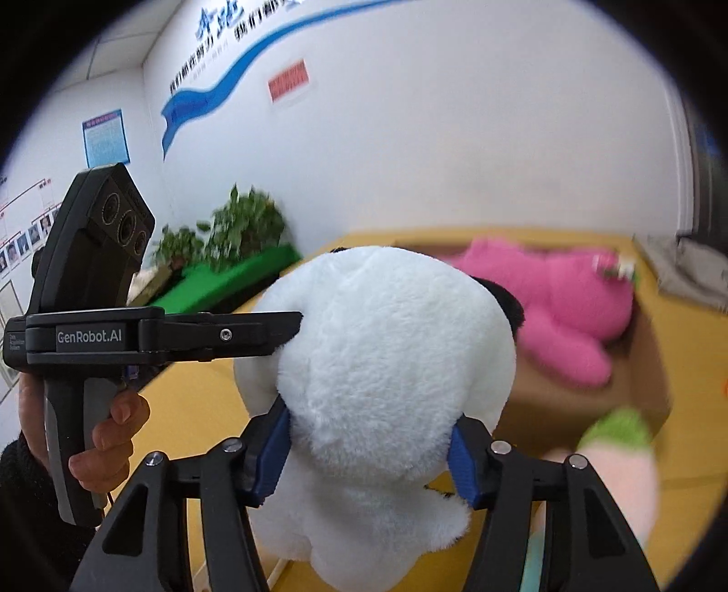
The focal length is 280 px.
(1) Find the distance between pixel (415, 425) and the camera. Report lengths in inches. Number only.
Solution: 4
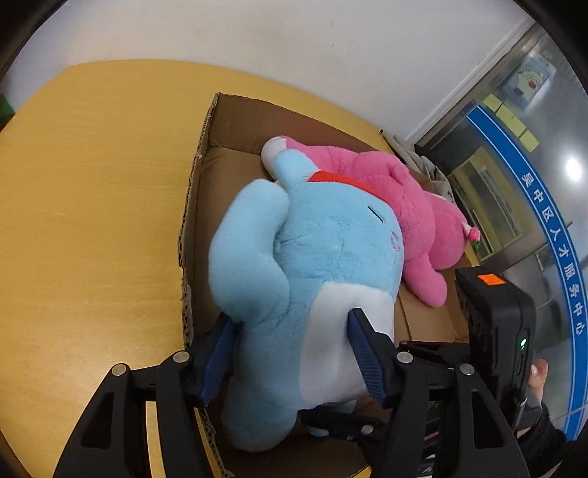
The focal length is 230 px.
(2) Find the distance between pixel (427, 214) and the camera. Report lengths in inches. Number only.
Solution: 10
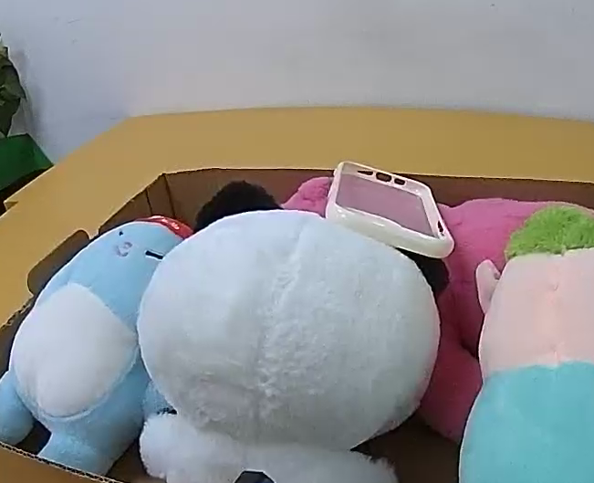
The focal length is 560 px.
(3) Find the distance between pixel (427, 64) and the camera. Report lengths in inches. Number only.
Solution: 37
